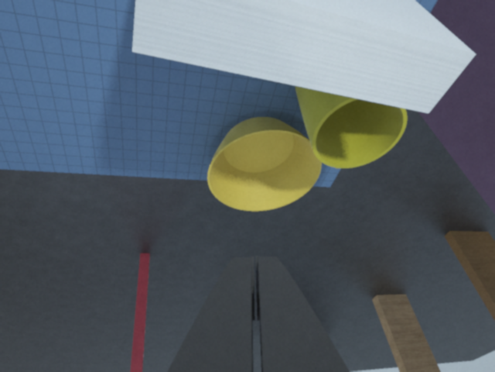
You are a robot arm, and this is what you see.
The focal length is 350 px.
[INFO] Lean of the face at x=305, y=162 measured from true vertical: 23°
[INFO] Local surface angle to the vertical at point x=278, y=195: 21°
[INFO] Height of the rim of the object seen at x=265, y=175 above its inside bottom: 54 mm
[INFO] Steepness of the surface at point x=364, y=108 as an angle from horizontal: 86°
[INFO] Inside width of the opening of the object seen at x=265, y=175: 143 mm
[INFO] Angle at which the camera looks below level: 41°
